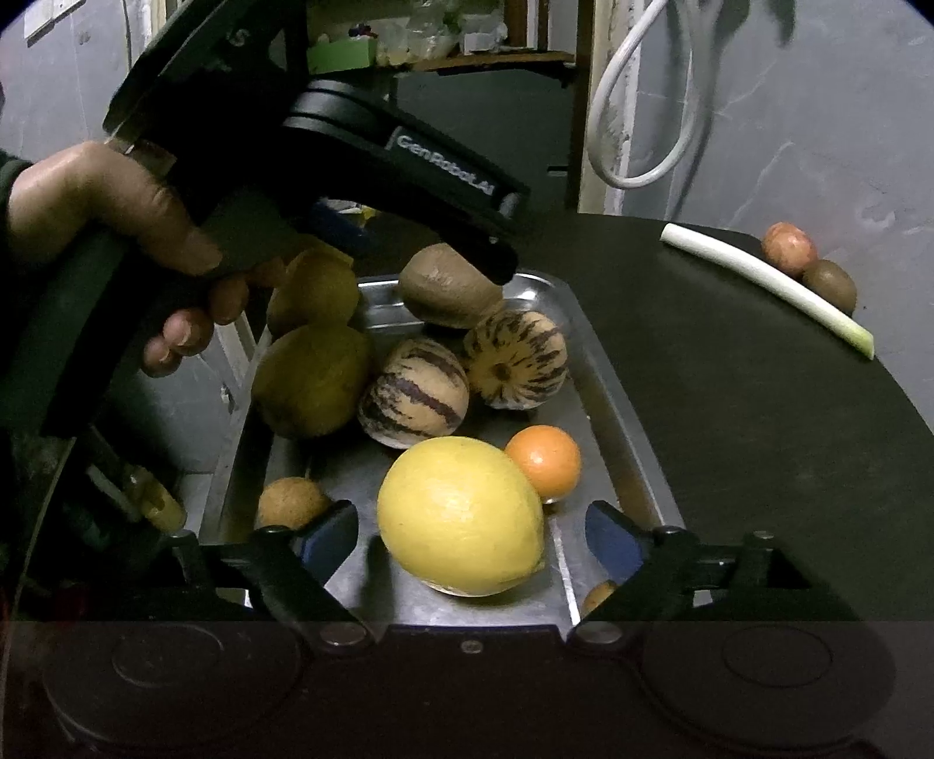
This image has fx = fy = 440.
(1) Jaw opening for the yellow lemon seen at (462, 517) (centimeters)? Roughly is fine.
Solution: Approximately 6 cm.
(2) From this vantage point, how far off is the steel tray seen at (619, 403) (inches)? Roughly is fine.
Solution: Approximately 8 in.
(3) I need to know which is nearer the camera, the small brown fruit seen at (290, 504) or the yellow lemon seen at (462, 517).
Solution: The yellow lemon.
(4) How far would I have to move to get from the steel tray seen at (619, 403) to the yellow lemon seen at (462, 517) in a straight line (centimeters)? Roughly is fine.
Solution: Approximately 12 cm.
